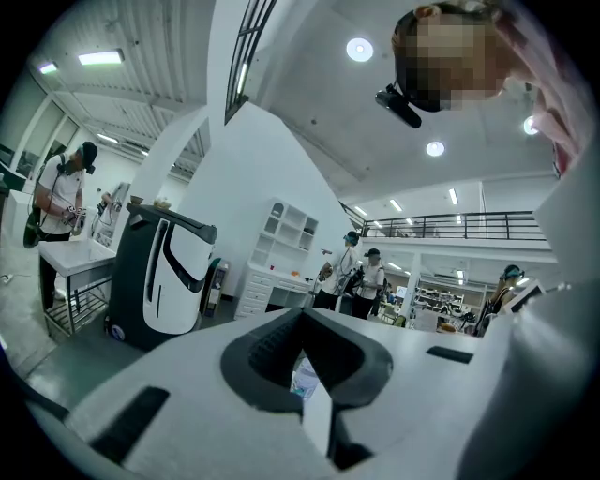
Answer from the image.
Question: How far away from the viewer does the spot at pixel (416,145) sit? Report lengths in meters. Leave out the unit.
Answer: 3.547

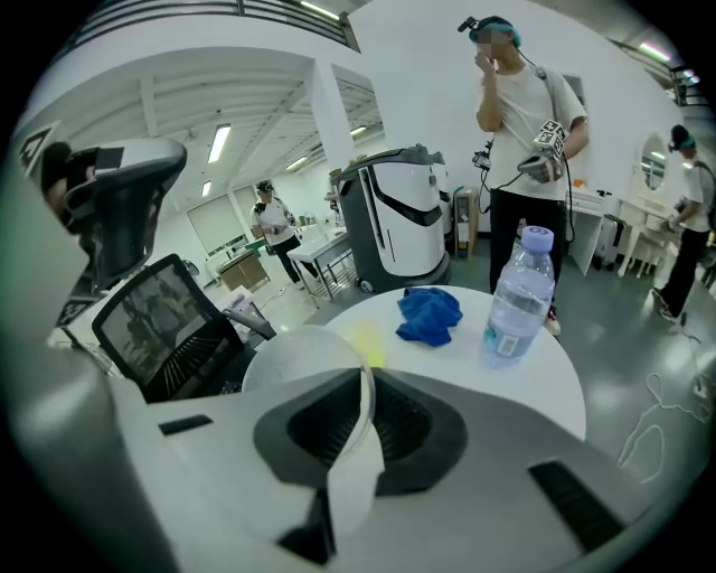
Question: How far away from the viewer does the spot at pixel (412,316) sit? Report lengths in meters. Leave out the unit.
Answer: 0.306

